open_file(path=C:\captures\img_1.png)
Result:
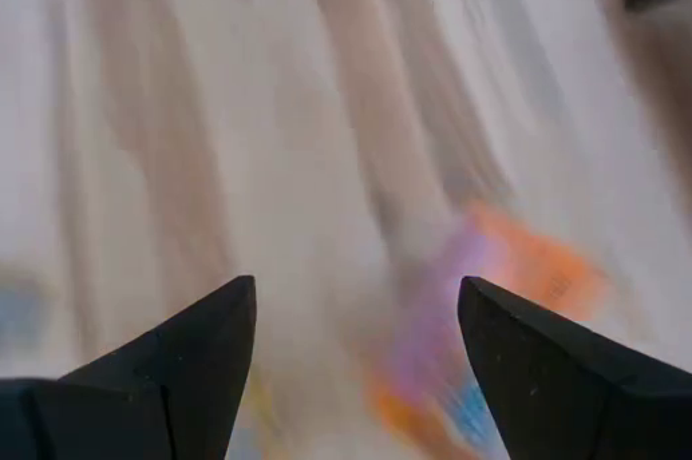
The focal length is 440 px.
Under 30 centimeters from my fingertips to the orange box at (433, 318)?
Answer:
Yes
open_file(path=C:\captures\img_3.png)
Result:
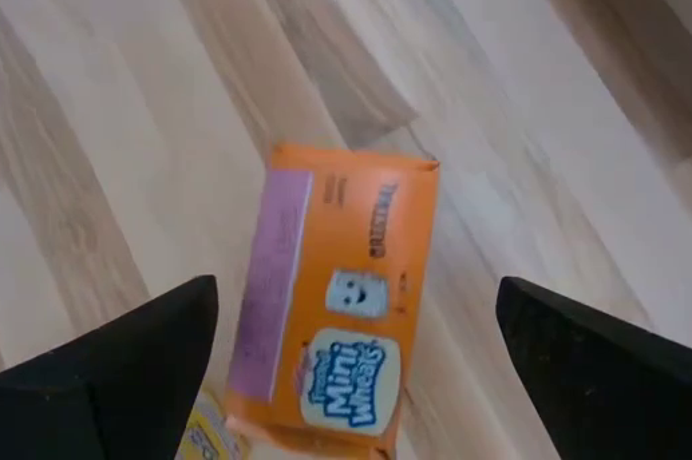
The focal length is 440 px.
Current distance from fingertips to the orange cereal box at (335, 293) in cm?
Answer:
1.3 centimeters
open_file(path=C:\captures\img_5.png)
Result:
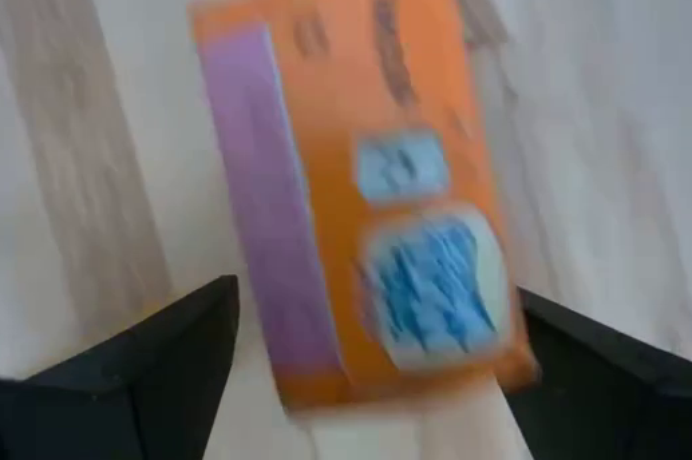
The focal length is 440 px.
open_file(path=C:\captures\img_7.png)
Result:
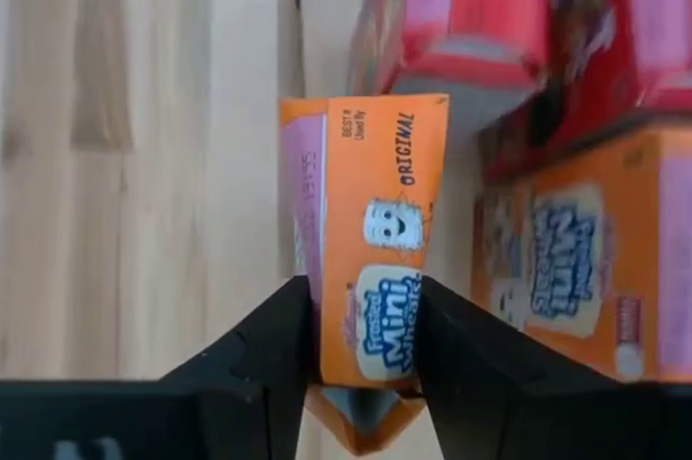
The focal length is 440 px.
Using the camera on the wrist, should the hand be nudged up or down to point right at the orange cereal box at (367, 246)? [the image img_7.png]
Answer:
Up
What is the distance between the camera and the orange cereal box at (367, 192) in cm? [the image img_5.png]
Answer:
6.9 centimeters
